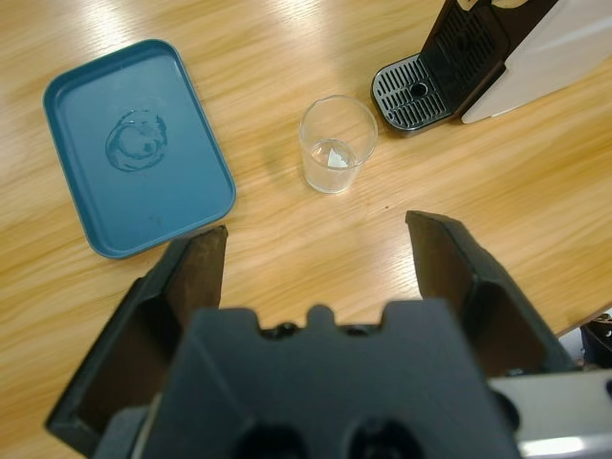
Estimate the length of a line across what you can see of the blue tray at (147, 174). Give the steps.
Real size: about 17.4 cm
Edges: (66, 177), (206, 119)
Size in the image = sqrt((206 - 66)^2 + (177 - 119)^2) = 152 px
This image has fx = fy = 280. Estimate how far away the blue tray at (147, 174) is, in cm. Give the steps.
Depth = focal length * real size / size in the image = 280 * 17.4 / 152 = 32.1 cm
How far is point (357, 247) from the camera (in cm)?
33.2
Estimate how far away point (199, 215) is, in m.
0.327
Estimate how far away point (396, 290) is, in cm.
32.8
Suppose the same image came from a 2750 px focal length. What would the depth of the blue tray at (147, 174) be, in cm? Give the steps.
Depth = focal length * real size / size in the image = 2750 * 17.4 / 152 = 314.8 cm
